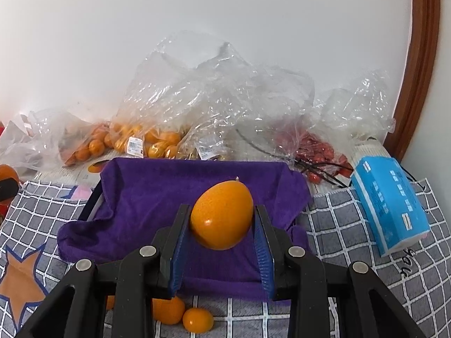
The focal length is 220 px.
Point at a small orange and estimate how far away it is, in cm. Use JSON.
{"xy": [96, 147], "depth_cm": 44.2}
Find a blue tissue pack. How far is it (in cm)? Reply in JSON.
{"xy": [396, 215], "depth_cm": 21.2}
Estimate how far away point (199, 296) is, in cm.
22.3
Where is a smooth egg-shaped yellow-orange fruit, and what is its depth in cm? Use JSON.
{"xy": [222, 214], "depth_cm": 10.2}
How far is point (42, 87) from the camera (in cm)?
44.6
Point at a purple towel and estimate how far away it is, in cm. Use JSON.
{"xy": [145, 193], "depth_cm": 35.6}
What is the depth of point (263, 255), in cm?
8.3
